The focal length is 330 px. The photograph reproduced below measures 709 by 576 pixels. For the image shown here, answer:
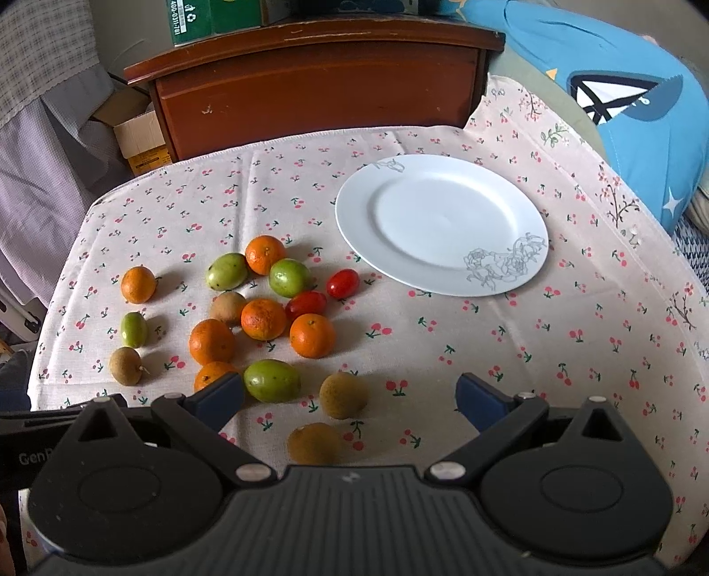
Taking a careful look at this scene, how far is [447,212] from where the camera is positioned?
302 millimetres

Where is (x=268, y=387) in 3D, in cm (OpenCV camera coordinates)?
(-4.7, 5.3, 18.4)

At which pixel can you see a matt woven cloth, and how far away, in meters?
(443,398), 0.195 meters

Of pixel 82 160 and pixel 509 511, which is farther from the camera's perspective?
pixel 82 160

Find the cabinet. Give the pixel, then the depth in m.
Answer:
(319, 89), 0.358 m

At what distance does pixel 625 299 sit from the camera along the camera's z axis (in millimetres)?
230

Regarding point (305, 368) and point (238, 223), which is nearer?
point (305, 368)

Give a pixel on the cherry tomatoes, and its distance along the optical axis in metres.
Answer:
[342,283], 0.240 metres

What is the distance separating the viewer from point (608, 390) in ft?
0.601

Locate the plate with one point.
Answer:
[443,177]

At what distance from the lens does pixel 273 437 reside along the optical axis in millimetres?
184

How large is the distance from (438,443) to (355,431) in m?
0.050

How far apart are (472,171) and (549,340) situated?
211mm

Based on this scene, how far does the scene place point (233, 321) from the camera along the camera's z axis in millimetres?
223

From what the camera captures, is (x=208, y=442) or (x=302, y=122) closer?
(x=208, y=442)

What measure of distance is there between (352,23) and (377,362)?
1.190 feet

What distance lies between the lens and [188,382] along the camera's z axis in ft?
0.677

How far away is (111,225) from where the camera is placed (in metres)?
0.322

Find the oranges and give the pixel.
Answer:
[312, 335]

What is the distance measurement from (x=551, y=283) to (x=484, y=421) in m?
0.203

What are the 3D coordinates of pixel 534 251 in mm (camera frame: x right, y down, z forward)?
(164, -41, 259)

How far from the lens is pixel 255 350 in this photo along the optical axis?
0.222 metres
